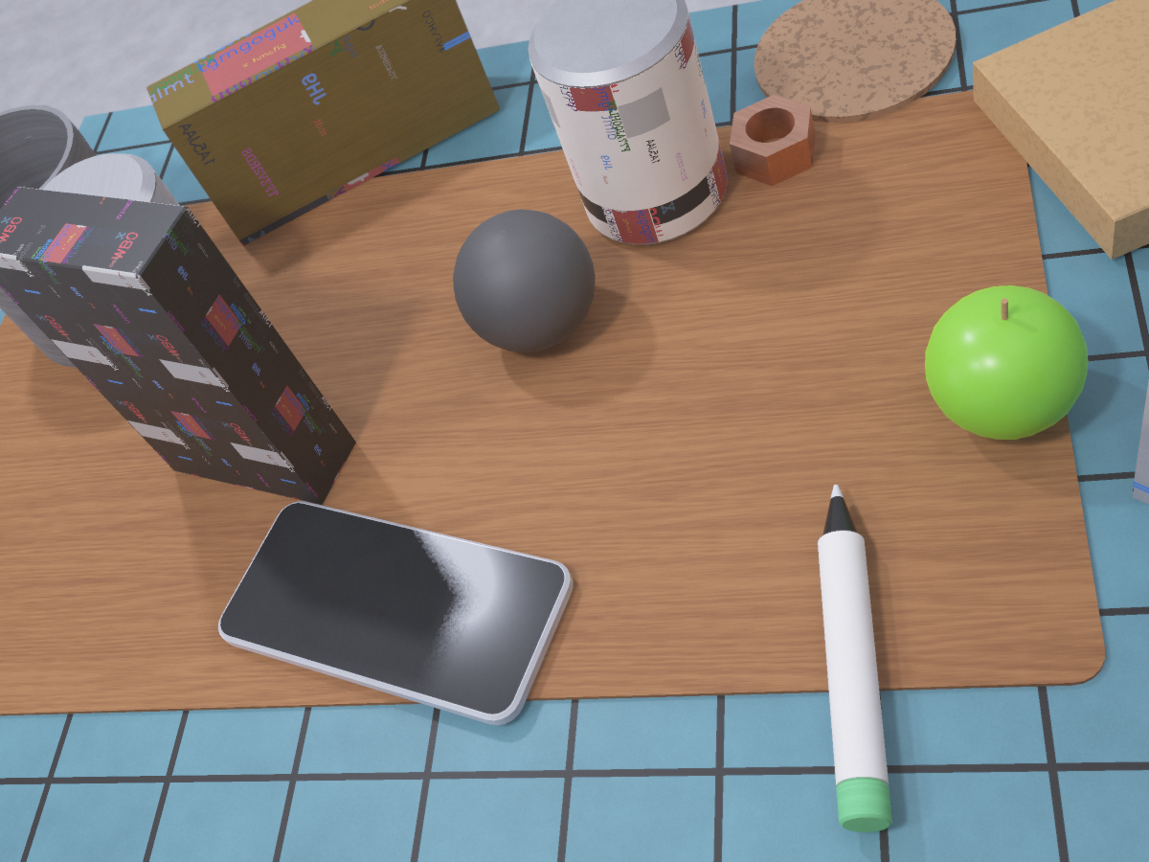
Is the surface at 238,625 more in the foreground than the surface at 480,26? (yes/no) yes
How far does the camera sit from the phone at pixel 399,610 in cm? 54.8
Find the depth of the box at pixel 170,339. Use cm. 51.0
